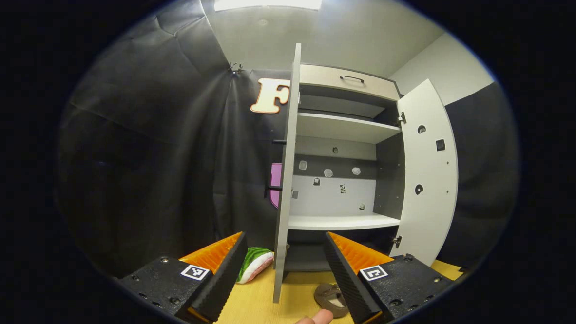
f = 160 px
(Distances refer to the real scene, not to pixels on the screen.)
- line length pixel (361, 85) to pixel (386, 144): 355 mm
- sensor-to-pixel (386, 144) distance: 678 mm
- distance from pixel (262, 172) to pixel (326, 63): 1806 mm
